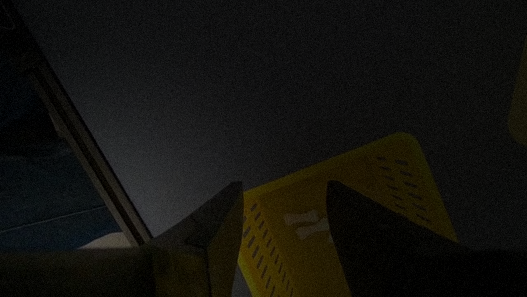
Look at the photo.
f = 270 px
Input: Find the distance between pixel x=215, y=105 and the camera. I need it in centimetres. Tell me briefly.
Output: The camera depth at pixel x=215, y=105 is 20.2 centimeters.
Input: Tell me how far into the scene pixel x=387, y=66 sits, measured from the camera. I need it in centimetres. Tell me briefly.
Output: In camera coordinates, pixel x=387, y=66 has a depth of 18.3 centimeters.
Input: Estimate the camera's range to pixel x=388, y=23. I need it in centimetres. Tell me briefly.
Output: In camera coordinates, pixel x=388, y=23 has a depth of 17.9 centimeters.
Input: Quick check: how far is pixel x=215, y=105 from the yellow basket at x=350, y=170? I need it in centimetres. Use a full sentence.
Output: From pixel x=215, y=105 to the yellow basket at x=350, y=170 it is 11.0 centimeters.
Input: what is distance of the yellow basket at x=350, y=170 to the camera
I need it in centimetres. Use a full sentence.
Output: The estimated depth of the yellow basket at x=350, y=170 from the camera is 19.4 centimeters.
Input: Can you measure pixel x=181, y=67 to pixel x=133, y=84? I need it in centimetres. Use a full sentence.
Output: The real-world distance between pixel x=181, y=67 and pixel x=133, y=84 is approximately 4.2 centimeters.
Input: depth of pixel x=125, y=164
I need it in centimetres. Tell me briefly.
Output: In camera coordinates, pixel x=125, y=164 has a depth of 21.9 centimeters.
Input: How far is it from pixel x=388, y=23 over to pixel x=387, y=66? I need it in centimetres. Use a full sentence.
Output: Measured in 3D, the distance from pixel x=388, y=23 to pixel x=387, y=66 is 2.8 centimeters.
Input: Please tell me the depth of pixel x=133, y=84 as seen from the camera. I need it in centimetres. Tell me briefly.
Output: The picture puts pixel x=133, y=84 at a depth of 20.8 centimeters.
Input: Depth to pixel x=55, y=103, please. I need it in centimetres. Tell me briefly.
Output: The camera depth at pixel x=55, y=103 is 21.8 centimeters.
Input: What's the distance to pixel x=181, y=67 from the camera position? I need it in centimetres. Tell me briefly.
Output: Along the camera's viewing axis, pixel x=181, y=67 is 20.1 centimeters out.
